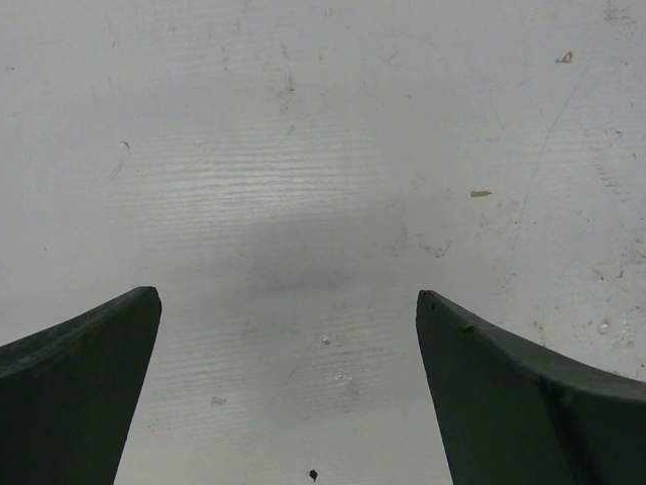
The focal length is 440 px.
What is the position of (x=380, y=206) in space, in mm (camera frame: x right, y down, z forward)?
(33, -20, 253)

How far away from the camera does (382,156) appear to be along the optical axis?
9.92 inches

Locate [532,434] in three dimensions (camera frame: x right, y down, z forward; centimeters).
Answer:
(3.5, 3.2, 7.4)

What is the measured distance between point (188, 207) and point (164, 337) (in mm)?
76

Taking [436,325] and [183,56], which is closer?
[436,325]

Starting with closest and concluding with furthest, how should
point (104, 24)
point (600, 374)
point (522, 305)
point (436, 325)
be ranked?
1. point (600, 374)
2. point (436, 325)
3. point (104, 24)
4. point (522, 305)

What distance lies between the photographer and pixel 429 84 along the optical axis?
252 mm

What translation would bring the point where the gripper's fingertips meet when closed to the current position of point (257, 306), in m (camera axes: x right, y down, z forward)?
(-0.025, 0.018, 0.101)

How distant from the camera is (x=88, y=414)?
0.097 meters

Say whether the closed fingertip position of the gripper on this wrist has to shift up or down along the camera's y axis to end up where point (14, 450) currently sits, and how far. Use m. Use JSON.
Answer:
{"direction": "down", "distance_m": 0.017}

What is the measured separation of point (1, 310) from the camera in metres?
0.235

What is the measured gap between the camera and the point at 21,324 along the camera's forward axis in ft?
0.777

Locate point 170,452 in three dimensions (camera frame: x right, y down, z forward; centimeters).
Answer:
(-9.0, 12.3, 24.9)

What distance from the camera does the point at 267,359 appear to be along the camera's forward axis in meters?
0.252

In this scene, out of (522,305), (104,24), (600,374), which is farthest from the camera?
(522,305)

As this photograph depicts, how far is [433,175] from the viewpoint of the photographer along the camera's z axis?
10.06 inches

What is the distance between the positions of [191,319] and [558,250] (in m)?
0.220

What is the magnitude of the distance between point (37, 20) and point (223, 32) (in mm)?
101

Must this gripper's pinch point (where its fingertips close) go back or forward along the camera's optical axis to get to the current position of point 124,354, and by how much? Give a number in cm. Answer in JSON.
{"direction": "back", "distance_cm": 3.2}

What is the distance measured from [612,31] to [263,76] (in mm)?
204

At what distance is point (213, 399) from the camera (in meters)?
0.250

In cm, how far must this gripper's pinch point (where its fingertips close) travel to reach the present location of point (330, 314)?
10.9

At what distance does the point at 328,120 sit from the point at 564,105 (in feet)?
0.456

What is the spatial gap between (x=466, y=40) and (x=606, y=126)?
0.319 ft

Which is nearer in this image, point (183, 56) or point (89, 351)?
point (89, 351)

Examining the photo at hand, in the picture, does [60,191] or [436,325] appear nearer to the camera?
[436,325]

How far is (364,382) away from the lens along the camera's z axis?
25.8 cm
